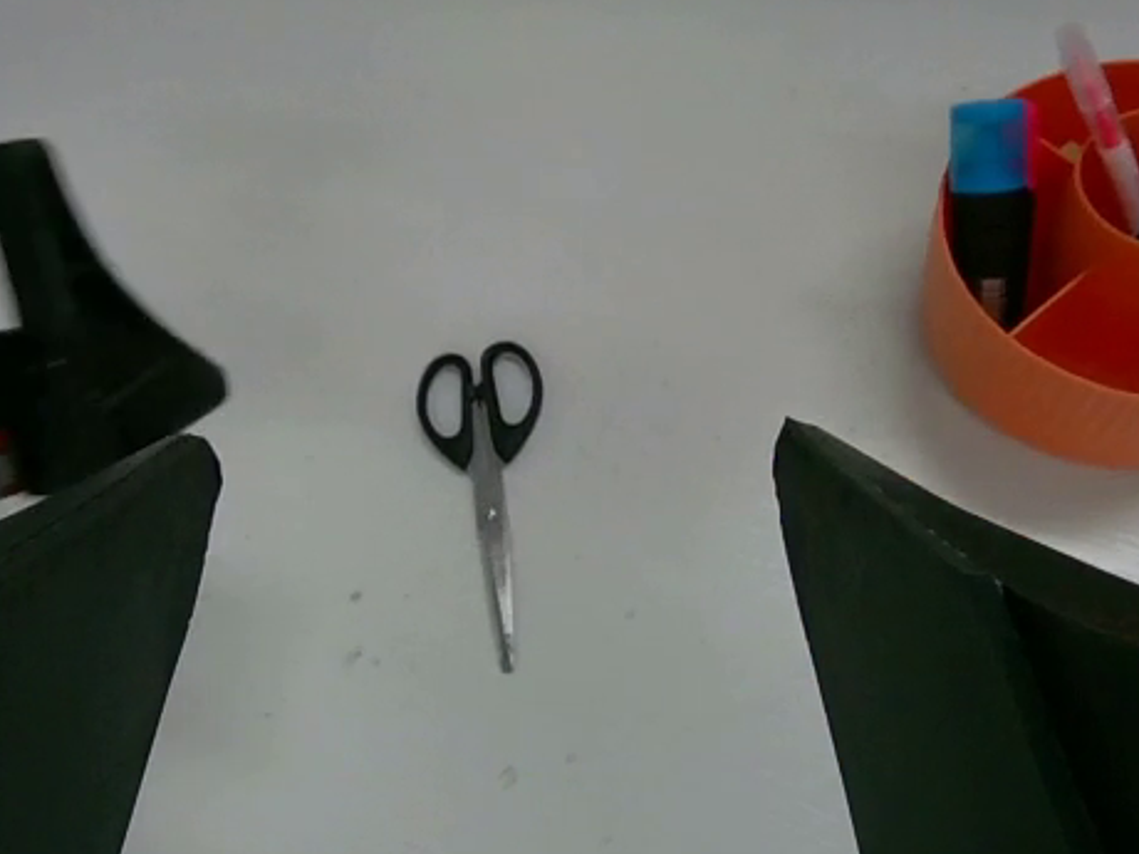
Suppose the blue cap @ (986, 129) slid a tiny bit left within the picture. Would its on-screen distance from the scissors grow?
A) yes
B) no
B
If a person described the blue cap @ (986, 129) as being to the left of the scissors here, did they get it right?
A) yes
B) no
B
